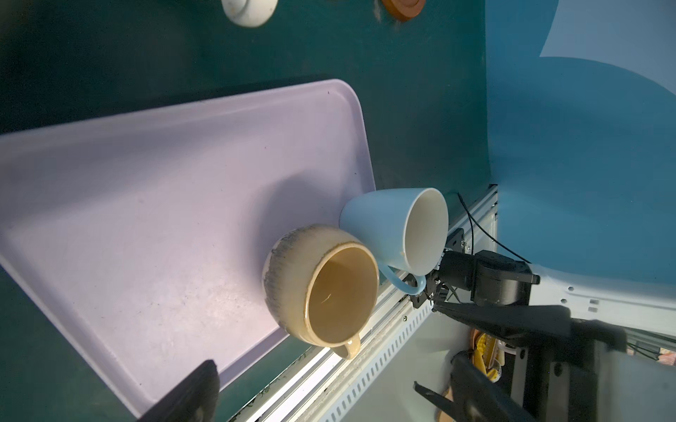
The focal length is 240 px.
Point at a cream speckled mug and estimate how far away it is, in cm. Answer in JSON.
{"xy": [334, 298], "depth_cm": 25.0}
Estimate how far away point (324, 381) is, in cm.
32.2
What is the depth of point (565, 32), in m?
0.419
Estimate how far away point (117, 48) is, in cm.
15.7
